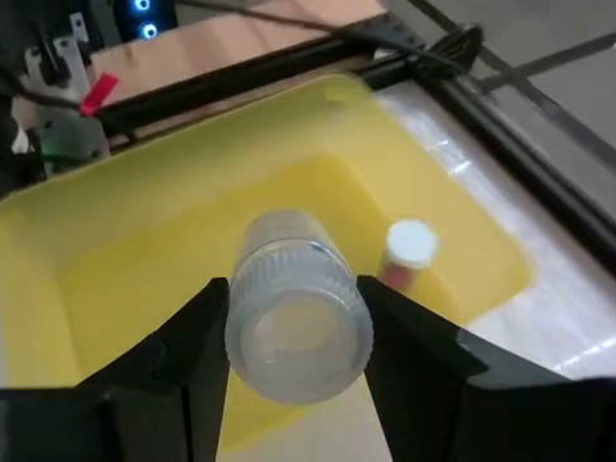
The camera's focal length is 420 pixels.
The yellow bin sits 306 mm from the camera.
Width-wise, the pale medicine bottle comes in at 30 mm.
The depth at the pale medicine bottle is 87 mm.
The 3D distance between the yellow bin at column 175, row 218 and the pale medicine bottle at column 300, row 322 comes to 232 mm.
